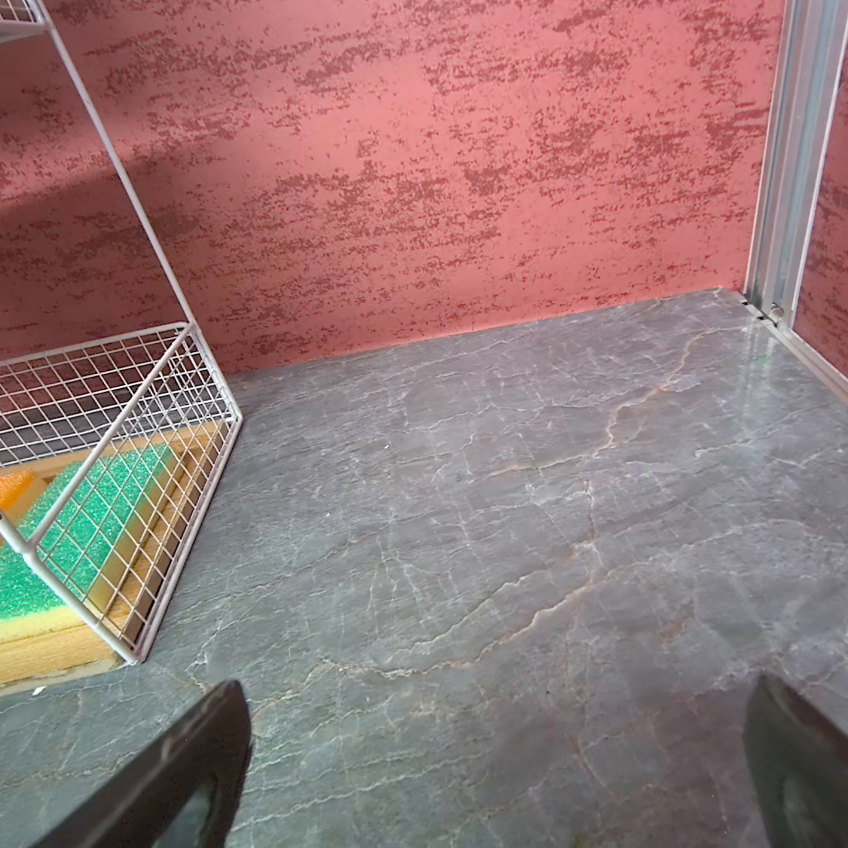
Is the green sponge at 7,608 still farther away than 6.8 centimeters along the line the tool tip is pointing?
yep

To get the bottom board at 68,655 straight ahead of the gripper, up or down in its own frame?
down

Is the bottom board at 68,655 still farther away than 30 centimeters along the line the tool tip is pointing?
nope

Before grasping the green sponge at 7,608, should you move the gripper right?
nope

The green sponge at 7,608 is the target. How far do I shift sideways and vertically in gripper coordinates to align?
left by 22.6 centimeters and down by 9.5 centimeters

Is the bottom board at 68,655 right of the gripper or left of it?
left

